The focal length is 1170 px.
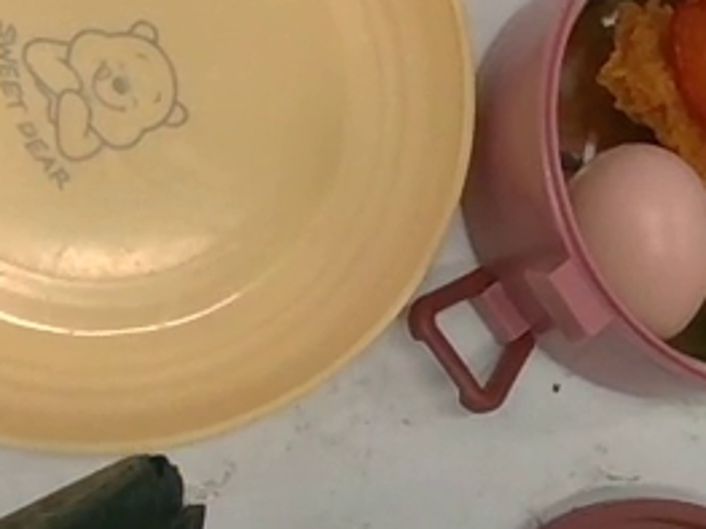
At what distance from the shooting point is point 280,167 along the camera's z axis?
345 millimetres

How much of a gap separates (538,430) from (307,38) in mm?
137

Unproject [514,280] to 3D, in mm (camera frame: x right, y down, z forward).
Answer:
(48, 5, 340)

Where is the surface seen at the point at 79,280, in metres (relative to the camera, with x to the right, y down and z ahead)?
(-0.071, 0.005, 0.328)

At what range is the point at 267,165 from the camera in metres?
0.344

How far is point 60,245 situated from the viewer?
1.077 feet

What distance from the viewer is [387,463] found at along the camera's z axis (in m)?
0.349

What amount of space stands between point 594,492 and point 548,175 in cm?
11.7

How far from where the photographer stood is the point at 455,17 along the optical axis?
0.339m

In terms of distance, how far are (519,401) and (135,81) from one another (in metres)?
0.145

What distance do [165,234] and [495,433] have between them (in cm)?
11.4

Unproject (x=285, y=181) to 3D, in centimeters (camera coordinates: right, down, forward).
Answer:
(-1.8, -2.3, 34.4)

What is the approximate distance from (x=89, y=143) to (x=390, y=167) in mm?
81

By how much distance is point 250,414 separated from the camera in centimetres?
31.1

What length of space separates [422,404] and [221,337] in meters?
0.064

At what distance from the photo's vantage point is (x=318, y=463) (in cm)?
34.4

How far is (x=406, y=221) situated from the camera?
0.336 m

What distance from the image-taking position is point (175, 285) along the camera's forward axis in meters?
0.334
